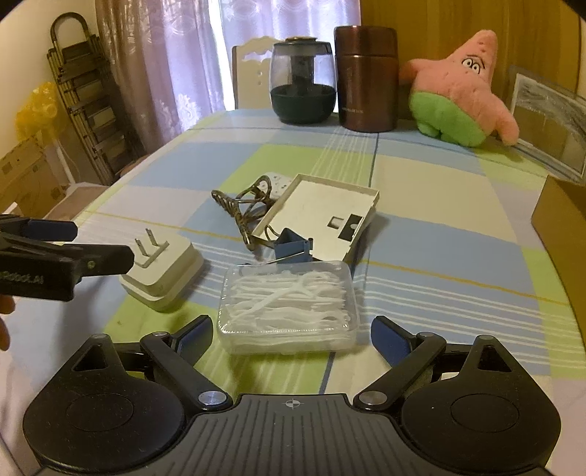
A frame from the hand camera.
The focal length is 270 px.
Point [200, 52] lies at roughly 118.3cm from the camera.
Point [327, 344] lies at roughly 15.6cm from the camera.
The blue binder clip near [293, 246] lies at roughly 18.8cm from the camera.
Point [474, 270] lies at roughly 19.5cm from the camera.
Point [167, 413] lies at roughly 4.8cm from the camera.
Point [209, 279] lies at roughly 21.5cm from the camera.
